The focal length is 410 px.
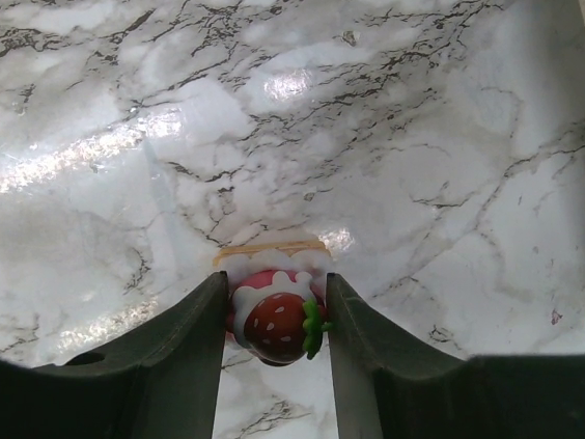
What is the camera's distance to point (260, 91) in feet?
0.57

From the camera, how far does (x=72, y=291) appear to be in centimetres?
17.6

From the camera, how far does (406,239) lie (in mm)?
197

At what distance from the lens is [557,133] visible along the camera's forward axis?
20.0cm

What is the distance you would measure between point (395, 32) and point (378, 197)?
0.07 metres

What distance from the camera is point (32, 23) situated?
0.514 ft

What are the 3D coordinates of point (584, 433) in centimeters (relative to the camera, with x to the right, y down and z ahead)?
(2.2, 1.6, 3.0)

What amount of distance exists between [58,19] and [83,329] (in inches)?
5.05

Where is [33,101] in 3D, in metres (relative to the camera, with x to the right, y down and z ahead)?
(-0.102, -0.047, 0.161)

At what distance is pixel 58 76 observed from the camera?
161 millimetres

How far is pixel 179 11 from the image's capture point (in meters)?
0.16

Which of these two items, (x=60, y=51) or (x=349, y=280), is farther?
(x=349, y=280)

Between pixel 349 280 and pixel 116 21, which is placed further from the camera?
pixel 349 280

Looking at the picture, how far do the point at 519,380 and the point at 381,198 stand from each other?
162 millimetres

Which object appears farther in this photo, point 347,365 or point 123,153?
point 123,153

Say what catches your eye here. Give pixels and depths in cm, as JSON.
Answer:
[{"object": "red strawberry toy", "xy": [276, 327], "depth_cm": 12.8}]

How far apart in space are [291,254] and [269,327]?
0.139 ft

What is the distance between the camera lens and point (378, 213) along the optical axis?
193 mm
